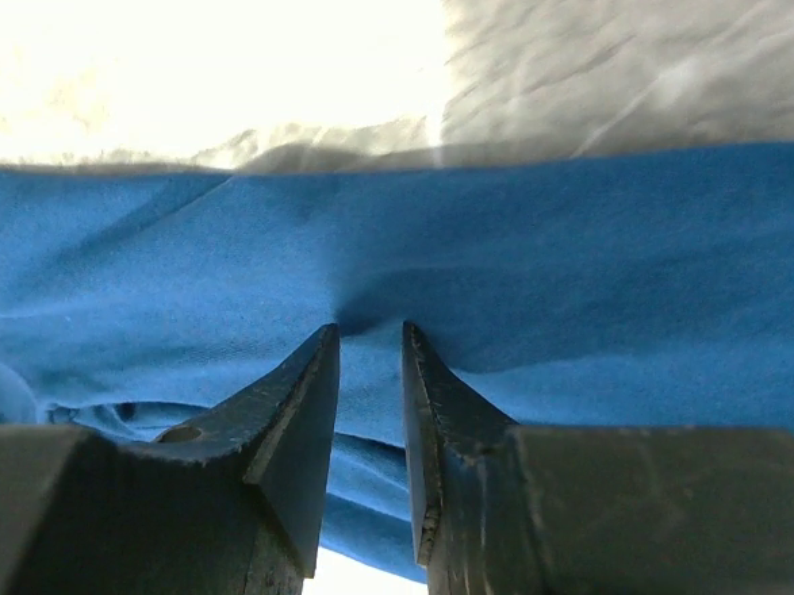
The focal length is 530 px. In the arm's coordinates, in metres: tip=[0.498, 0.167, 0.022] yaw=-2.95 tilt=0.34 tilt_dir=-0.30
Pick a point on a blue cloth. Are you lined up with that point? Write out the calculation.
Blue cloth: pixel (631, 290)
Spot straight below the gripper: (389, 292)
Error right in the picture ≈ 0.065 m
Error up in the picture ≈ 0.016 m
Picture right, in the arm's axes = (cos(yaw), sin(yaw)) = (cos(-2.95), sin(-2.95)) = (-0.982, -0.190)
Picture up, in the arm's axes = (-sin(yaw), cos(yaw)) = (0.190, -0.982)
Move = error right × picture right + error up × picture up = 0.065 × (-0.982, -0.190) + 0.016 × (0.190, -0.982) = (-0.061, -0.028) m
Target = tip + move = (0.498, 0.167) + (-0.061, -0.028) = (0.437, 0.139) m
Distance to move = √((-0.061)² + (-0.028)²) = 0.067 m
Lined up (within 0.02 m)? 0.067 ≥ 0.02, so no
